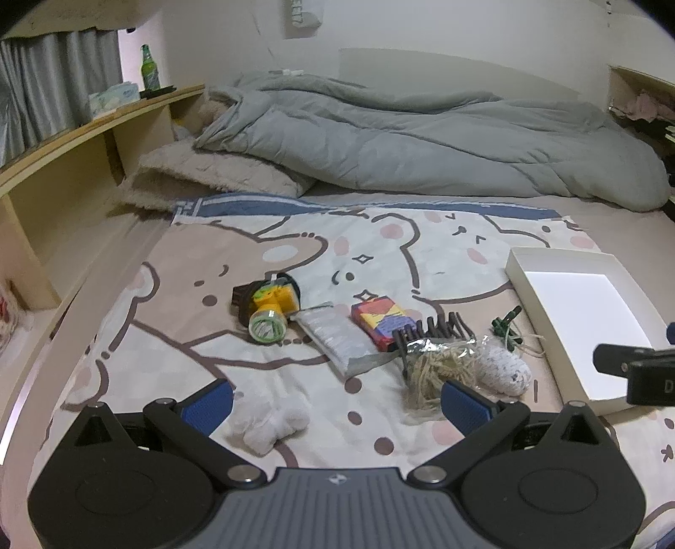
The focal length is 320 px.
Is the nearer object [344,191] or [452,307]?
[452,307]

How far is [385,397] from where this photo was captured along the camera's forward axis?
34.5cm

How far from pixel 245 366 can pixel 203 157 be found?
1.770ft

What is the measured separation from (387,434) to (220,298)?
327 mm

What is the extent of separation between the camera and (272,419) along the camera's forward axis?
297mm

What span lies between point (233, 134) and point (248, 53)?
70.4 cm

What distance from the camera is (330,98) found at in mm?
828

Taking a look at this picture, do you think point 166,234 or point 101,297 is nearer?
point 101,297

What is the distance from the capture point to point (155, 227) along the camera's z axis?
26.28 inches

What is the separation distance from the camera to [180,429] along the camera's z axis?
0.075 meters

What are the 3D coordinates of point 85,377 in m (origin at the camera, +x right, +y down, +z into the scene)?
(-0.338, 0.092, 0.315)

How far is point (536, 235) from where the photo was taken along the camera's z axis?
1.975 ft

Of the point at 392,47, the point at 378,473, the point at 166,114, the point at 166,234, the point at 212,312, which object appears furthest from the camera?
the point at 392,47

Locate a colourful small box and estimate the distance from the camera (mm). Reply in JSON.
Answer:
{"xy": [379, 321], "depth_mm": 414}

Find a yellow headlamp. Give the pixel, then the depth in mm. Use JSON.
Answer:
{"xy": [270, 306], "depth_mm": 417}

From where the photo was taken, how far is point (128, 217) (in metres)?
0.675

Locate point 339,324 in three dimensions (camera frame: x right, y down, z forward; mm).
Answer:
(4, 22, 420)

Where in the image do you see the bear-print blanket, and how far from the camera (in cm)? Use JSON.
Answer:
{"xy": [379, 245], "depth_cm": 57.6}

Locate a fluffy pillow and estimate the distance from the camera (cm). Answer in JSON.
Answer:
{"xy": [211, 172], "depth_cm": 64.2}

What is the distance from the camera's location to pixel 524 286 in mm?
440

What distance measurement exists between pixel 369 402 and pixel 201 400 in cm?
26.2

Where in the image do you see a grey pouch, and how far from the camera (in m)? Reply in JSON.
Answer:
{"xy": [338, 339], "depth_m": 0.395}

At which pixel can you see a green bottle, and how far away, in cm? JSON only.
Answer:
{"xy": [149, 69], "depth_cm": 80.4}
